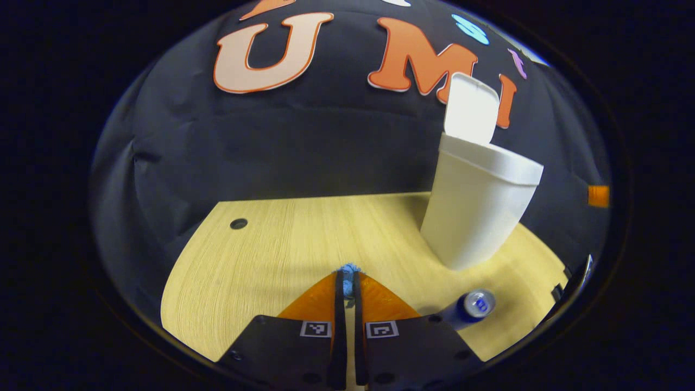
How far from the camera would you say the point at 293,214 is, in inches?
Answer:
15.3 inches
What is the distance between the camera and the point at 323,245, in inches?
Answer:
12.1 inches
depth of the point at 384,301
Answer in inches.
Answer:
3.1 inches
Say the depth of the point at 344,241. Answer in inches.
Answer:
12.5 inches
